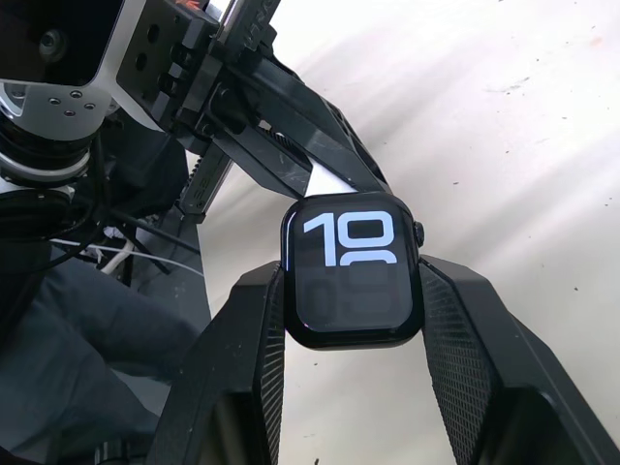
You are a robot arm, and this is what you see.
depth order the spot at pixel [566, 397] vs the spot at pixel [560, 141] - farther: the spot at pixel [560, 141]
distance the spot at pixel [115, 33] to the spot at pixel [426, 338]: 13.1 centimetres
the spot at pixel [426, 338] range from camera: 9.2 centimetres
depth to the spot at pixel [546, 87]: 20.1 centimetres
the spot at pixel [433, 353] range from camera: 8.7 centimetres
